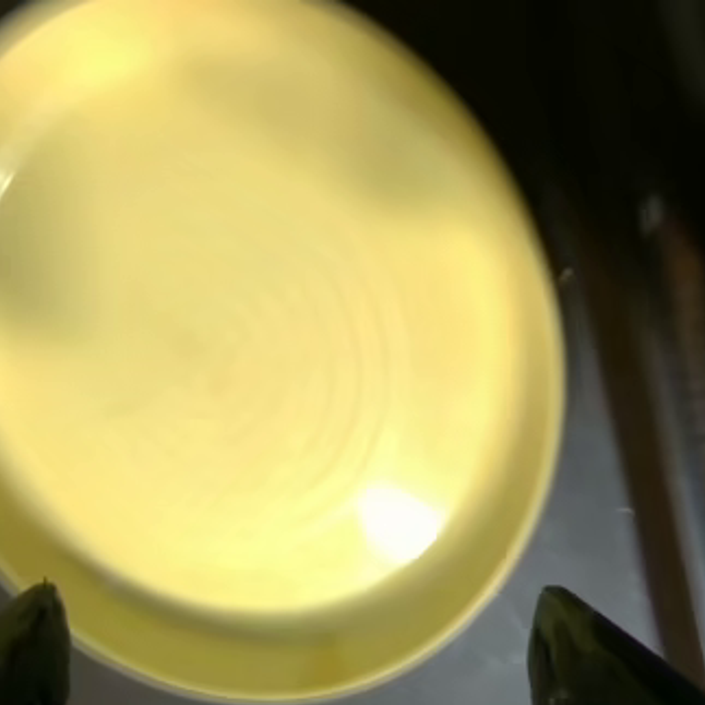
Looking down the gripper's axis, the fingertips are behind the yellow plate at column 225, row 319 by 4.3 in.
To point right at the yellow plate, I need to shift 0.7 in left and 0.4 in up.
